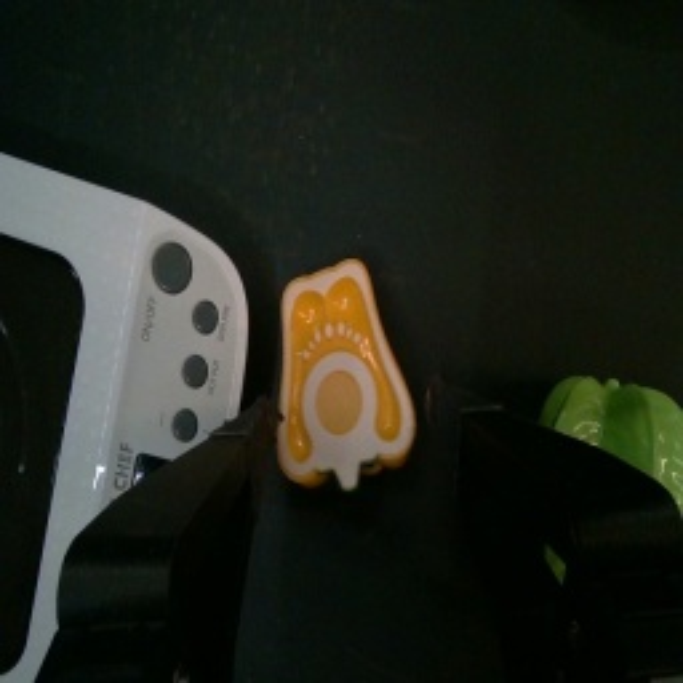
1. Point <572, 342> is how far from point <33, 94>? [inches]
9.0 in
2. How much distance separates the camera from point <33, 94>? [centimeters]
17.2 cm
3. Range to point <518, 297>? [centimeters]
15.9 cm
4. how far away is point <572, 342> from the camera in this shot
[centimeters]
15.8 cm
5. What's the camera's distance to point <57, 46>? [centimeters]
17.2 cm
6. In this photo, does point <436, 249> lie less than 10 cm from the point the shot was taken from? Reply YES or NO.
NO
